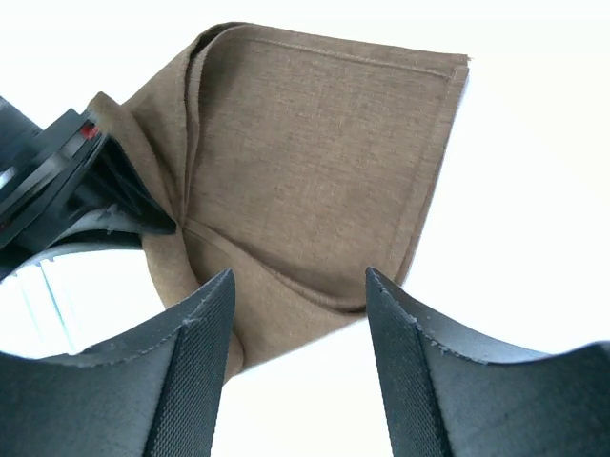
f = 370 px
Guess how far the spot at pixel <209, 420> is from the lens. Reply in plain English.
Relative to the camera, the spot at pixel <209, 420> sits at a depth of 11.0 centimeters.

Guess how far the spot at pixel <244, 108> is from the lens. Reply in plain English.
Relative to the camera, the spot at pixel <244, 108> sits at a depth of 27.2 centimeters.

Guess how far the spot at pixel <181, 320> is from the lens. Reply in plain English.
Relative to the camera, the spot at pixel <181, 320> sits at a depth of 9.6 centimeters.

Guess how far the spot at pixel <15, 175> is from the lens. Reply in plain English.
Relative to the camera, the spot at pixel <15, 175> sits at a depth of 15.6 centimeters.

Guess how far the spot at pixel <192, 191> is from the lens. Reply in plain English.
Relative to the camera, the spot at pixel <192, 191> sits at a depth of 28.5 centimeters.

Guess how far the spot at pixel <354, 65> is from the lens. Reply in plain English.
Relative to the camera, the spot at pixel <354, 65> sits at a depth of 25.0 centimeters.

